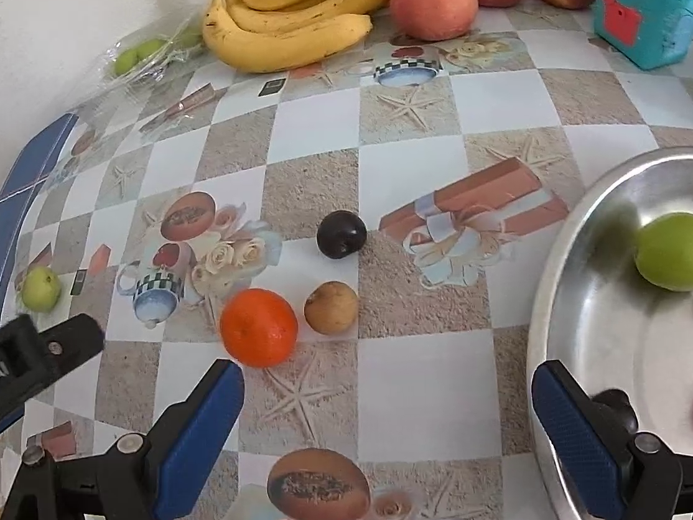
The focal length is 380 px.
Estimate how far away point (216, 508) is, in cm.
16.0
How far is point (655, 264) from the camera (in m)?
0.147
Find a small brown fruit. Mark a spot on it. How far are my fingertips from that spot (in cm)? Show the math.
Where the fingertips would meet: pixel (388, 364), depth ≈ 12.9 cm
Small brown fruit: pixel (333, 304), depth ≈ 17.6 cm
Forward = object depth - fingertip depth = 17.6 - 12.9 = 4.7 cm
Right of the fingertips ≈ -2.5 cm
Down from the fingertips ≈ -1.6 cm
Total distance = √(forward² + right² + down²) = √(4.7² + (-2.5)² + (-1.6)²) = 5.6 cm
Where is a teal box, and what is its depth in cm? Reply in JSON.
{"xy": [647, 4], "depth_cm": 17.7}
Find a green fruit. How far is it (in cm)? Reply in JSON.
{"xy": [679, 250], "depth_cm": 13.9}
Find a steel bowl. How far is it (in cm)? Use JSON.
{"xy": [641, 338], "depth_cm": 15.6}
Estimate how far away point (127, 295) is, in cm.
23.5
